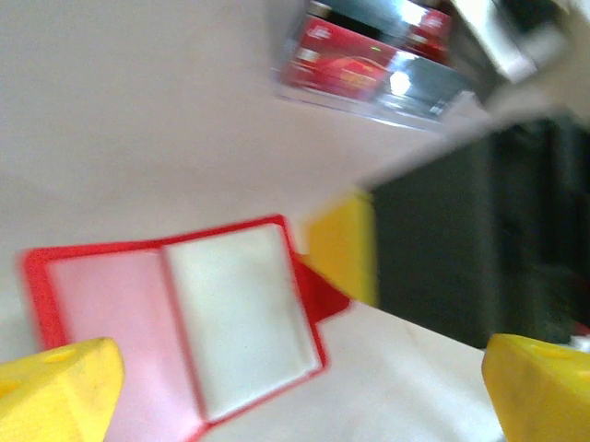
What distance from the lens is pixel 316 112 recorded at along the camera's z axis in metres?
0.290

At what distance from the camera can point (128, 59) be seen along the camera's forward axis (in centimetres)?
22.0

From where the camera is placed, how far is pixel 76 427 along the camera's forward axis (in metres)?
0.077

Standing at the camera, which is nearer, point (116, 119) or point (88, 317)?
point (88, 317)

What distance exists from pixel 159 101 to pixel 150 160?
41 mm

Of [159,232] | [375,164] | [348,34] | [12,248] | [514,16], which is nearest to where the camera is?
[514,16]

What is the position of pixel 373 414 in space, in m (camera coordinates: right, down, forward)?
(0.054, 0.135, 0.249)

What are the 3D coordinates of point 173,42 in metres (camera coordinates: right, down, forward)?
(-0.081, -0.118, 0.239)

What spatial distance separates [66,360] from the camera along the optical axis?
7.7 centimetres

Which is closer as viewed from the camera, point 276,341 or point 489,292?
point 489,292

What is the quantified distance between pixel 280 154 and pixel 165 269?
115 mm

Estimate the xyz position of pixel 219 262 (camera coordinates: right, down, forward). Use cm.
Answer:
(-4.6, 2.6, 21.9)

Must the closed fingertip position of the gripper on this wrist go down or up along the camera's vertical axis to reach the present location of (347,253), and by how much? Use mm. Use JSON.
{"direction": "up", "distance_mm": 25}

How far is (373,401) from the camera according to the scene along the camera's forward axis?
9.91 inches

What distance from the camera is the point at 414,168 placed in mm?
99

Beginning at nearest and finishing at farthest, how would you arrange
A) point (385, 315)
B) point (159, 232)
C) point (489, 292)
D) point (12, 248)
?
1. point (489, 292)
2. point (12, 248)
3. point (159, 232)
4. point (385, 315)

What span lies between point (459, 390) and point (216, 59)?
322mm

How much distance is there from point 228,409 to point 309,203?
142mm

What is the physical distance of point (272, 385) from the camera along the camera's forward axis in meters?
0.217

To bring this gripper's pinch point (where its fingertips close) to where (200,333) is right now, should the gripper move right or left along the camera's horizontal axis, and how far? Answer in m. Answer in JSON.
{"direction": "left", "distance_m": 0.055}

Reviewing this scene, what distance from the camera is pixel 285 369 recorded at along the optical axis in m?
0.224

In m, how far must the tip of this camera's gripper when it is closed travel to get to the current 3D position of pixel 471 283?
0.048

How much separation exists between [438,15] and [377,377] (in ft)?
0.920

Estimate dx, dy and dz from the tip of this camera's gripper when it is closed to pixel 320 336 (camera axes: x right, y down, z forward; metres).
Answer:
(0.015, 0.042, 0.147)

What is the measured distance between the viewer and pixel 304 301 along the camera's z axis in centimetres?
23.9

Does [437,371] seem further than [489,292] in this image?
Yes

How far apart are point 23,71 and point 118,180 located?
0.073 meters
